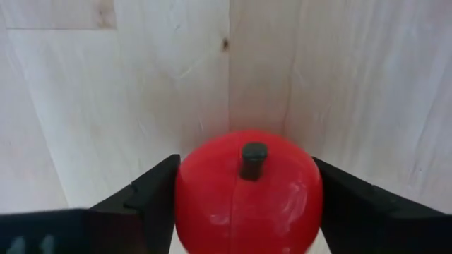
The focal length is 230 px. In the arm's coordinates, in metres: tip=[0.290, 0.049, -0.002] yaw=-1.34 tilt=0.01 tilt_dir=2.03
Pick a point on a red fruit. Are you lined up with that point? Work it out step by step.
Red fruit: pixel (248, 192)
Spot straight below the gripper: (249, 168)
Error right in the picture ~ -0.004 m
Error up in the picture ~ 0.011 m (measured in the arm's xy plane; from this camera angle, the point appears below the landing spot)
Picture right, in the arm's axes = (cos(yaw), sin(yaw)) = (cos(-1.34), sin(-1.34)) = (0.229, -0.973)
Picture up, in the arm's axes = (-sin(yaw), cos(yaw)) = (0.973, 0.229)
Move = error right * picture right + error up * picture up = -0.004 * (0.229, -0.973) + 0.011 * (0.973, 0.229) = (0.010, 0.006) m
Goal = tip + move = (0.290, 0.049) + (0.010, 0.006) = (0.300, 0.055) m
Distance to move = sqrt(0.010**2 + 0.006**2) = 0.012 m
Lined up (within 0.02 m)? 0.012 < 0.02, so yes
